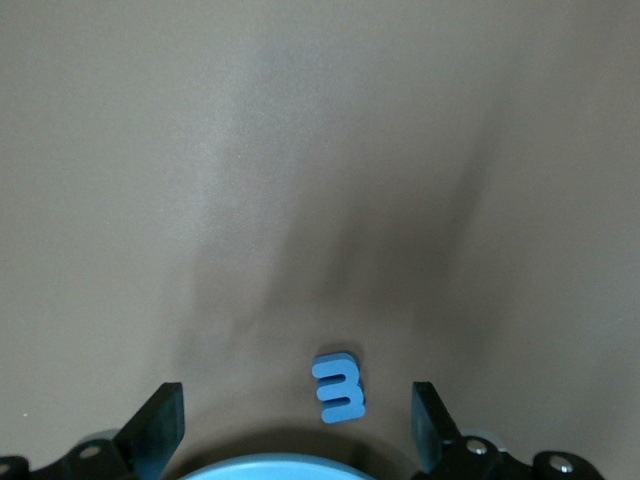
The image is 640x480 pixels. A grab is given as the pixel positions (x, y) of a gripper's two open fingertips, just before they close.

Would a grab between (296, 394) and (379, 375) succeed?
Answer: Yes

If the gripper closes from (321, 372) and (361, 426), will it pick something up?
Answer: No

